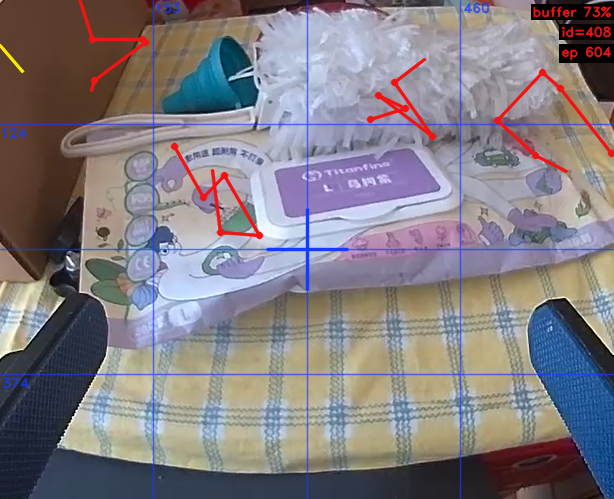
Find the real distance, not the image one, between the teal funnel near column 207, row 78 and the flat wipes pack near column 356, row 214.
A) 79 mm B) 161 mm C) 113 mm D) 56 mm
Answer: B
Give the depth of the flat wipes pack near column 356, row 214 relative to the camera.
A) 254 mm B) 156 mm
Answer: A
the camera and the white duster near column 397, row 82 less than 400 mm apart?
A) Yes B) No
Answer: A
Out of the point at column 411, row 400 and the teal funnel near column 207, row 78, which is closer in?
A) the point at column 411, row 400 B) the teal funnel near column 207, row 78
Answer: A
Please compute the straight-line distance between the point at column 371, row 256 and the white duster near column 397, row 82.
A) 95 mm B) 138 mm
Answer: A
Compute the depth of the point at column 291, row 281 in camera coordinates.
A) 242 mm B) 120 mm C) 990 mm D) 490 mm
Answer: A
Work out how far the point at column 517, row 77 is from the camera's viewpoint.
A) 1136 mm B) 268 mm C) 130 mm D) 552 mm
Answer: B
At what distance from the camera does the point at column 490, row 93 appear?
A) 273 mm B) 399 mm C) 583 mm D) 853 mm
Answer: A
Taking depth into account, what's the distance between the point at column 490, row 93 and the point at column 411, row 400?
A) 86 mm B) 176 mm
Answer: B
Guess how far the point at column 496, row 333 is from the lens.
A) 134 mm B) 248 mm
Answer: B
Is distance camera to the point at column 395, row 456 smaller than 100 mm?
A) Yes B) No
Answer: B
